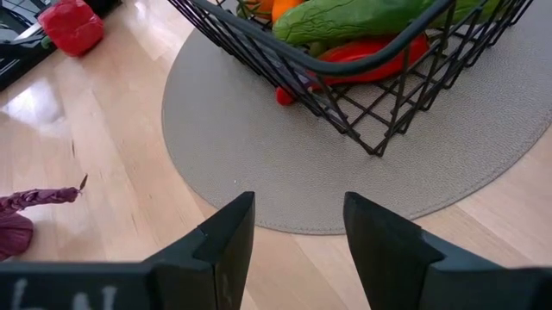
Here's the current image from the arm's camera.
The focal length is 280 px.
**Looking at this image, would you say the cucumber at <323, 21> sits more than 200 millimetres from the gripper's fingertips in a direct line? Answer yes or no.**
No

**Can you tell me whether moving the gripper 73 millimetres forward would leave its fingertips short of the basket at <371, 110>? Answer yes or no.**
Yes

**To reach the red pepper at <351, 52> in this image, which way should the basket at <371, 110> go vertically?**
Up

